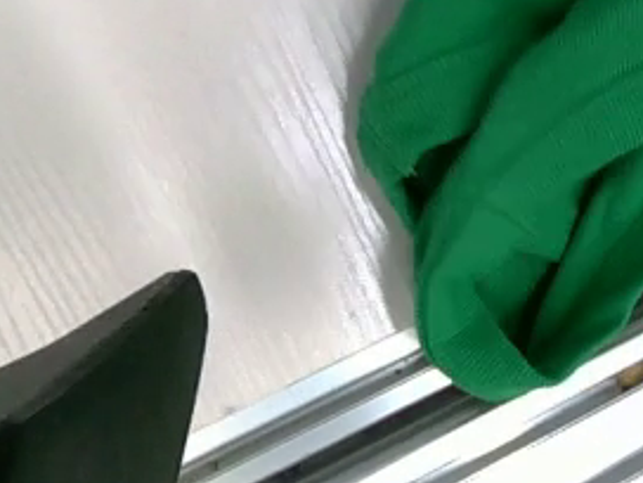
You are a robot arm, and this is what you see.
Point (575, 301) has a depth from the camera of 12 in.
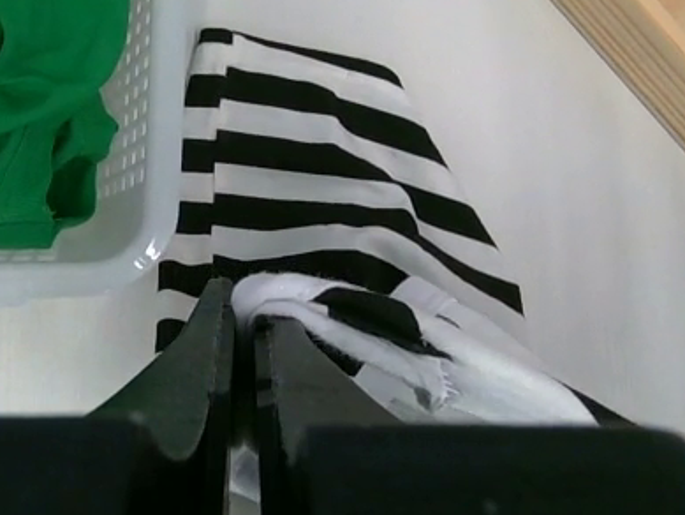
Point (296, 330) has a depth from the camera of 5 in.
